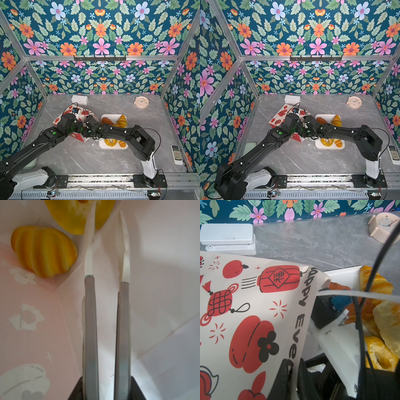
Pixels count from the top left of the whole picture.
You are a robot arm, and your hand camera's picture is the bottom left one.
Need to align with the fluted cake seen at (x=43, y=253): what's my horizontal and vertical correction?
Left: 0.090 metres and up: 0.073 metres
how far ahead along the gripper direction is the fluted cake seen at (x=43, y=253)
About 0.144 metres
